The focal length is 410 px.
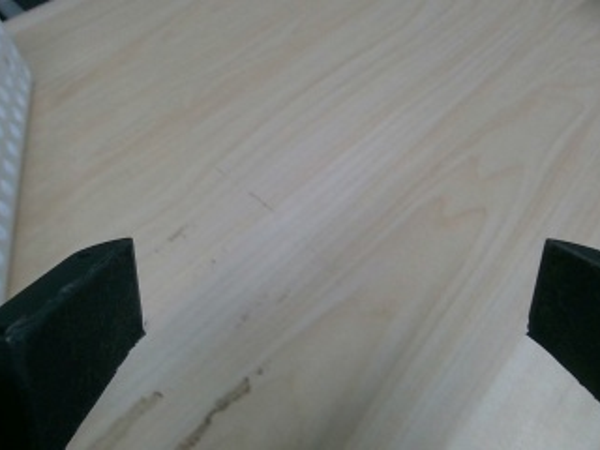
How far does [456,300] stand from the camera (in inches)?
7.52

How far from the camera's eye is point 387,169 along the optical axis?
233mm

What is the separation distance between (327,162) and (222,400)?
5.40 inches

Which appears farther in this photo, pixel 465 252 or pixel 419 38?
pixel 419 38

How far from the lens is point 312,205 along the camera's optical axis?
0.722ft

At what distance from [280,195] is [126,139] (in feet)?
0.344

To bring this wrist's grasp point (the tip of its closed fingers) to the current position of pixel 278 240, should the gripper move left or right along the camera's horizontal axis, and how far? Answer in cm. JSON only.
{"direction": "left", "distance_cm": 2.1}

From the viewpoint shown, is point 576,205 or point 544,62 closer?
point 576,205

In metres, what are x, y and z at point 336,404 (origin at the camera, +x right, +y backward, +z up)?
(0.015, -0.168, -0.074)

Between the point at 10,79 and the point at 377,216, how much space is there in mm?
231

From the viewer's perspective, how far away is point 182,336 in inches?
7.20

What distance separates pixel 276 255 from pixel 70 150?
14.6 cm

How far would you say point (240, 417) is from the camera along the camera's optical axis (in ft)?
0.542

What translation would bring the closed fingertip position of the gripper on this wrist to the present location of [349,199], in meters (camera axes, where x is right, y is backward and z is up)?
(0.017, -0.109, 0.020)

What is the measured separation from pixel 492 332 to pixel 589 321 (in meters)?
0.118

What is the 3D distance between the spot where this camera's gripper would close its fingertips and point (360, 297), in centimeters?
8.7

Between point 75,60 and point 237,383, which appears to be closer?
point 237,383

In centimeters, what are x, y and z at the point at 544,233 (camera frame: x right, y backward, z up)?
(12.6, -21.0, -0.4)

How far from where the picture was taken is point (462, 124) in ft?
0.821

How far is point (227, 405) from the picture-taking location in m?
0.168

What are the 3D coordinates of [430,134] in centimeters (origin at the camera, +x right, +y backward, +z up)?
(7.9, -24.7, 5.5)

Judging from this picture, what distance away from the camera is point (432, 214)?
0.216 meters

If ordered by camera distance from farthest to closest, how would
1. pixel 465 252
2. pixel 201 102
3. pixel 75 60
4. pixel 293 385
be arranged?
pixel 75 60, pixel 201 102, pixel 465 252, pixel 293 385

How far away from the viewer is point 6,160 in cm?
21.7

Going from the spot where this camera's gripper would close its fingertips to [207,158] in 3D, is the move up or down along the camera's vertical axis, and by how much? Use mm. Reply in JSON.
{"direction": "up", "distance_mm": 46}

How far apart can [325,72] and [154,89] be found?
0.116 m

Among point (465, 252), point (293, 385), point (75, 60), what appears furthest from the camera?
point (75, 60)
